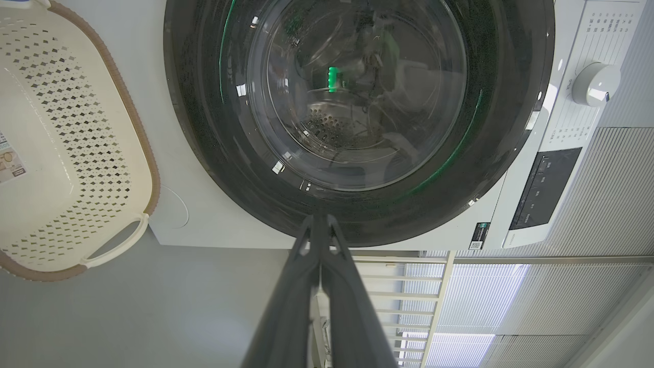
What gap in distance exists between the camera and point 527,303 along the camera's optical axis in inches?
57.70

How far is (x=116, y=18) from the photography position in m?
0.31

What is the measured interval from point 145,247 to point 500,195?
65.7 cm

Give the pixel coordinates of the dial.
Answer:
(594, 85)

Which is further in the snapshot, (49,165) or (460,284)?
(460,284)

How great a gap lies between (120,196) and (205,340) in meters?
0.53

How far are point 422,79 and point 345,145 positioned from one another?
0.14 meters

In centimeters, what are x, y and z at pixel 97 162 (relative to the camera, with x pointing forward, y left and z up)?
(37.7, 35.1, 2.3)

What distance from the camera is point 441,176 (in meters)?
0.34

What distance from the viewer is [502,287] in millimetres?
1428

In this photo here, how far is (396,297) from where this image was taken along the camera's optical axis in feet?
4.99

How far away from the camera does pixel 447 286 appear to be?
148.7 centimetres

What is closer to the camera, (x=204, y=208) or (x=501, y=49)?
(x=501, y=49)

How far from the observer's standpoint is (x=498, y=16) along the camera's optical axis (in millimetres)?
243

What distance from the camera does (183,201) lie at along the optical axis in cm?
45.6

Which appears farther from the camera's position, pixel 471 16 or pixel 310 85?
pixel 310 85

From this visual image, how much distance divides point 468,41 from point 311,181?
26.4 cm

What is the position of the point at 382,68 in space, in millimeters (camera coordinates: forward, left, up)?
(328, -76, 144)
